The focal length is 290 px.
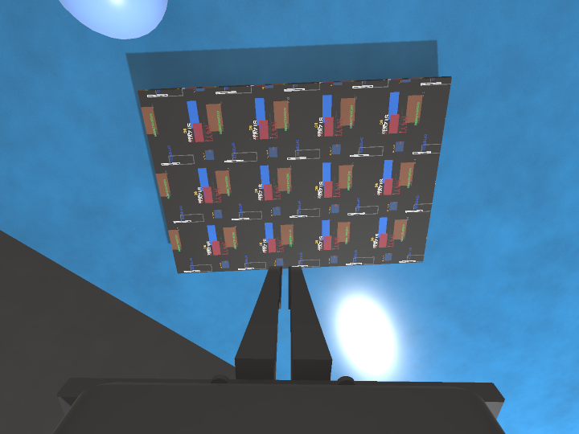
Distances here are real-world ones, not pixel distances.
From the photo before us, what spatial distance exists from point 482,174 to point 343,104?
0.150 m

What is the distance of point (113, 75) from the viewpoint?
0.226 meters

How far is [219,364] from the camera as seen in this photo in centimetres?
69.8

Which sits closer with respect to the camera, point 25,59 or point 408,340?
point 25,59

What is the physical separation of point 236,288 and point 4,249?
0.549 meters

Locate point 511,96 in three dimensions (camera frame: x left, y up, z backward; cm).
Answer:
(-18.5, 10.0, -23.8)

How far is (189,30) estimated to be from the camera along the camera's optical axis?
0.216 metres

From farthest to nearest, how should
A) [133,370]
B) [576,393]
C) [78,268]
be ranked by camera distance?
[133,370]
[576,393]
[78,268]

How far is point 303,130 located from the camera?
22.6 centimetres

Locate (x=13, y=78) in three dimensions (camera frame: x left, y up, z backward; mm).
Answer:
(217, 109, -225)

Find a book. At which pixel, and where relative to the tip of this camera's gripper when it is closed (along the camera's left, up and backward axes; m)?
[297,171], offset (-0.009, 0.065, -0.087)

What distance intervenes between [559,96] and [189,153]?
30.9cm

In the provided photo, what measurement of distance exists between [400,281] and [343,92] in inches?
7.91

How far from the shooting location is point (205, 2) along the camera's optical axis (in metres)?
0.209

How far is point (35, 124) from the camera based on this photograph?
23.8 cm

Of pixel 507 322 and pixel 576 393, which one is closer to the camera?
pixel 507 322

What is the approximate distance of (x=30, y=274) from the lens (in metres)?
0.549

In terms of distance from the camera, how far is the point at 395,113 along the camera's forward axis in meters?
0.222
